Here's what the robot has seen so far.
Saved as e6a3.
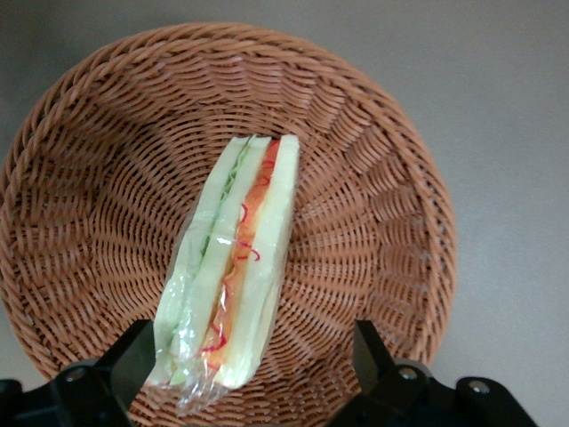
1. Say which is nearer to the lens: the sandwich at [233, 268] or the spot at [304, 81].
The sandwich at [233, 268]
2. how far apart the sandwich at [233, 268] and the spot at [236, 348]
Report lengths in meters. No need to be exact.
0.04 m
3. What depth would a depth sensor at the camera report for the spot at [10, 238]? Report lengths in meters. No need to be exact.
0.22 m
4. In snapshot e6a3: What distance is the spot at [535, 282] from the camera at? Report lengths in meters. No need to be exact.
0.26 m
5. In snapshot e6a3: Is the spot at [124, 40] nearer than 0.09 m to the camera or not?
No
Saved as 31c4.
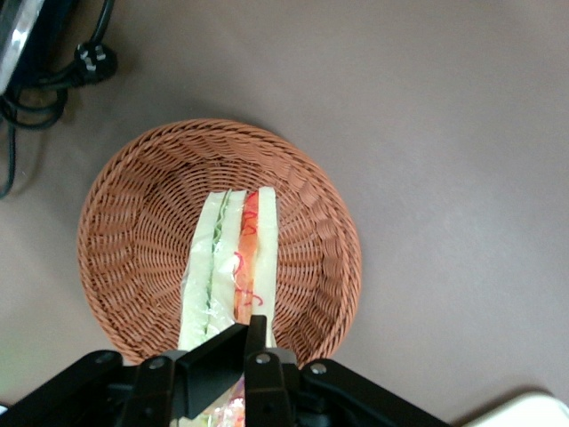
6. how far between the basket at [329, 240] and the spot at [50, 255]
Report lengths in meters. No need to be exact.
0.35 m
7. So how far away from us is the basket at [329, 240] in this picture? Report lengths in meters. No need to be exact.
0.35 m
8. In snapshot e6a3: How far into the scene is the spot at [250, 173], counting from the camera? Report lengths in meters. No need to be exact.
0.19 m
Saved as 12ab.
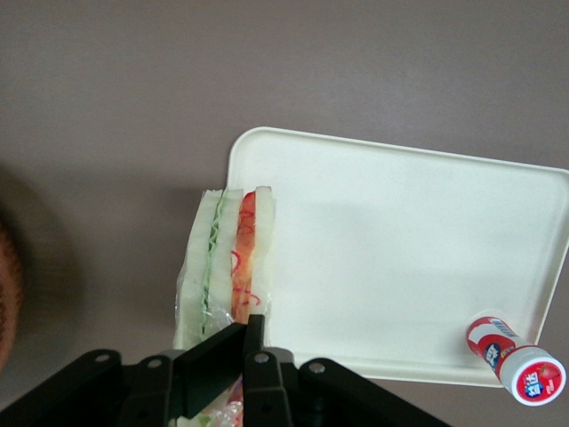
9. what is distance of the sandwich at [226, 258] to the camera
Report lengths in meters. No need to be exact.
0.18 m
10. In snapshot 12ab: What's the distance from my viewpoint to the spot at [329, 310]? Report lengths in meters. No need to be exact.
0.40 m
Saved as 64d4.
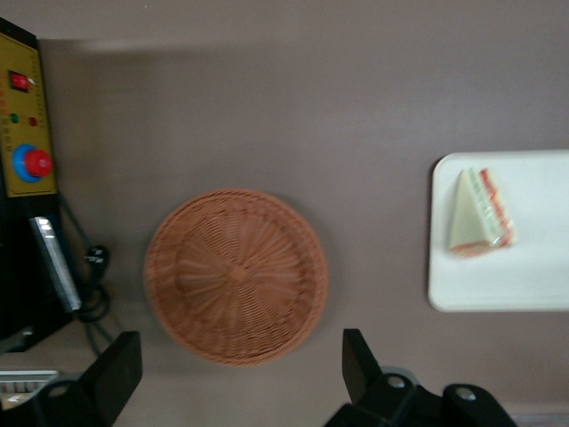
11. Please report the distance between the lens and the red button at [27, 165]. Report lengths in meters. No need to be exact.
0.51 m
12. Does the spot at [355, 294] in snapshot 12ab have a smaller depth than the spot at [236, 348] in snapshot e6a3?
No
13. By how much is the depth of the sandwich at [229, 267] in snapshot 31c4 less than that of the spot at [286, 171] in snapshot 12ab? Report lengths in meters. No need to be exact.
0.19 m
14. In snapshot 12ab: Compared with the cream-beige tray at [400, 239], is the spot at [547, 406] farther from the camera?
Yes
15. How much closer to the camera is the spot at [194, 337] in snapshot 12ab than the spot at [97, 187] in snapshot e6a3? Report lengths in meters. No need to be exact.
0.09 m
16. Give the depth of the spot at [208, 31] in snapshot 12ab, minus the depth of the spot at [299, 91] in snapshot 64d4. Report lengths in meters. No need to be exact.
-0.23 m
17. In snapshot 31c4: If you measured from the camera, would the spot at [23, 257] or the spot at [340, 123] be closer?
The spot at [340, 123]
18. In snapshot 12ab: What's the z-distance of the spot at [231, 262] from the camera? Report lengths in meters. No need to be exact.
0.17 m
